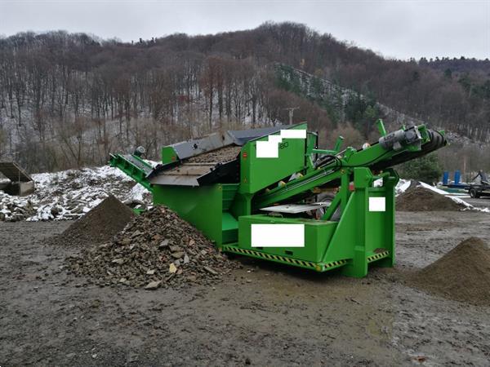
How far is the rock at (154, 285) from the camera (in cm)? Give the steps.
Endpoints: (145, 286), (161, 284)
True span ≈ 18.8 cm
Span in the image = √((161 - 145)² + (286 - 284)²) = 16 px
Focal length ≈ 380 px
Distance = focal length × true span / span in the image = 380 × 18.8 / 16 = 446.5 cm
